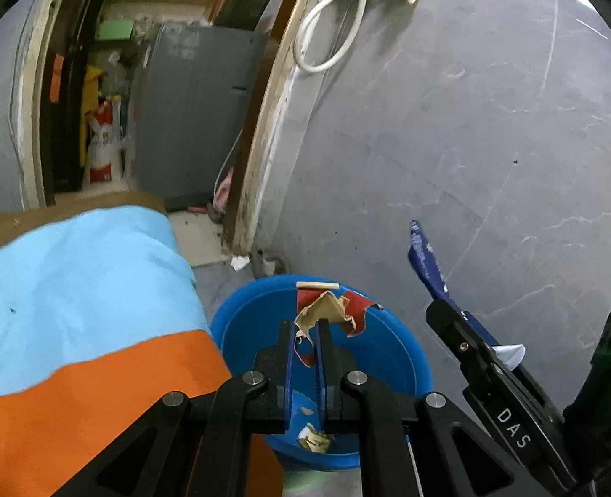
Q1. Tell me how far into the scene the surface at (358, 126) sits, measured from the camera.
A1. The camera is 62.5 cm from the surface at (358, 126).

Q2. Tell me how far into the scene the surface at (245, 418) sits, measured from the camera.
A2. The camera is 5.9 cm from the surface at (245, 418).

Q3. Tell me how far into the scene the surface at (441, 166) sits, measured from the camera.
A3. The camera is 48.1 cm from the surface at (441, 166).

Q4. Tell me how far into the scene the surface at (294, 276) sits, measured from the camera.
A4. The camera is 36.8 cm from the surface at (294, 276).

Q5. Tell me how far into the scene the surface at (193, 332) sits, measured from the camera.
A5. The camera is 12.7 cm from the surface at (193, 332).

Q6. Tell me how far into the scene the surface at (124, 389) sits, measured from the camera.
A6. The camera is 8.7 cm from the surface at (124, 389).

